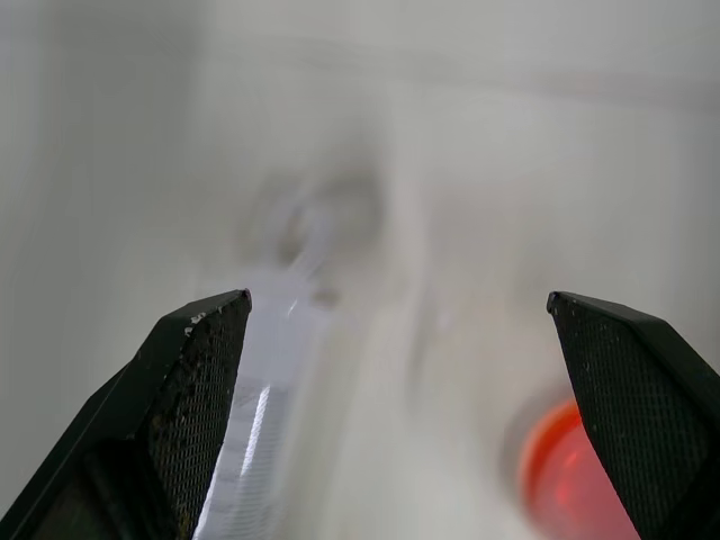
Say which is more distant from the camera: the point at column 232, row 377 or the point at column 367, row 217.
point at column 367, row 217

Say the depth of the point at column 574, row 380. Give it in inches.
3.6

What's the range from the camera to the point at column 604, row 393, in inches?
3.1

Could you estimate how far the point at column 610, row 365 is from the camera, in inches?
3.1

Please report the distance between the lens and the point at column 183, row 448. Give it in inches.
2.6

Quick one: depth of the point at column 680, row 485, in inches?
2.4

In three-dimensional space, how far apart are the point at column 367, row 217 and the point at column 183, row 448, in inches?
5.0

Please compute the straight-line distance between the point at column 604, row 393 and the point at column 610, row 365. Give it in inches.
0.2

